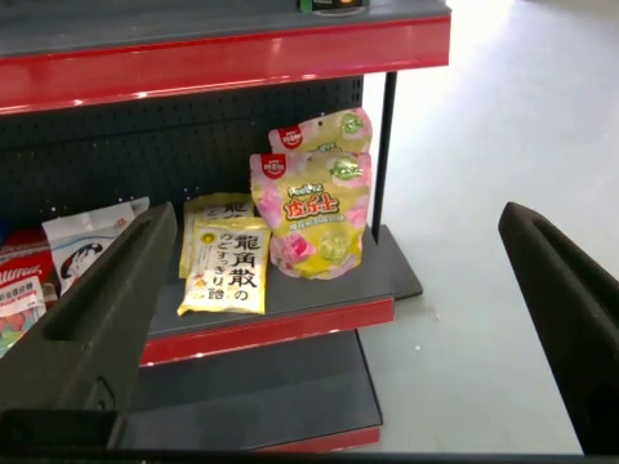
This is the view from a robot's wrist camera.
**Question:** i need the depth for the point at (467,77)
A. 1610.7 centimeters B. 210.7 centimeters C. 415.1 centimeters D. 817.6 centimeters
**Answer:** B

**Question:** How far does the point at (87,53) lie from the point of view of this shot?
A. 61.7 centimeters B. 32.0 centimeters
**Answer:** B

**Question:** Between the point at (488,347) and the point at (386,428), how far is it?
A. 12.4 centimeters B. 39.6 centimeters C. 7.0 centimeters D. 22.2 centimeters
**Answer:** B

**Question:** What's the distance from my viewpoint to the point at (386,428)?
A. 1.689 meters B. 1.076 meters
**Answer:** B

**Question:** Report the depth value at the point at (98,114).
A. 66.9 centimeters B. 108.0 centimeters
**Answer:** A

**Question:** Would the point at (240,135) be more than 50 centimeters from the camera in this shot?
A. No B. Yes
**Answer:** B

